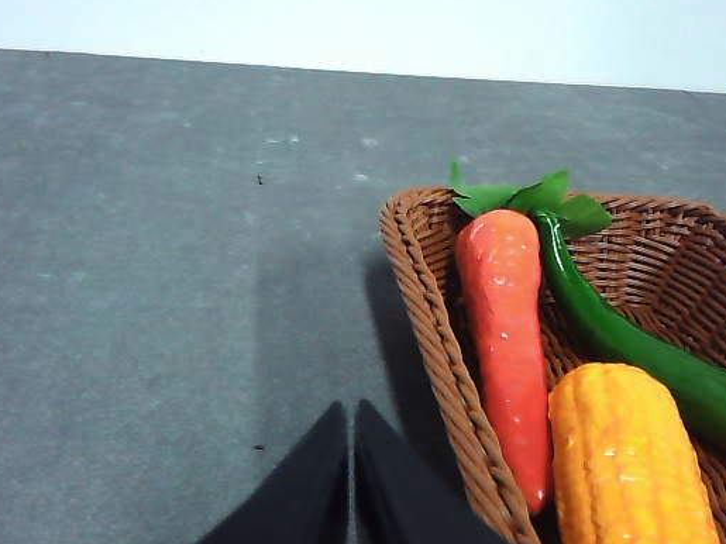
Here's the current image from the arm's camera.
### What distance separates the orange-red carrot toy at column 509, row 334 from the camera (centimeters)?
27.2 cm

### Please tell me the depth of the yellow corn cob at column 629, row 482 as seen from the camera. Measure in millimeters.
198 mm

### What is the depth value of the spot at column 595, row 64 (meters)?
0.772 m

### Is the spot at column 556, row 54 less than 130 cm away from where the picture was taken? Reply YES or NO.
YES

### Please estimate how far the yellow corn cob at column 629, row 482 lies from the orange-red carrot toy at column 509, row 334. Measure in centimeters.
8.5 cm

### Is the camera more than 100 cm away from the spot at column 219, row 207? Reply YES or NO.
NO

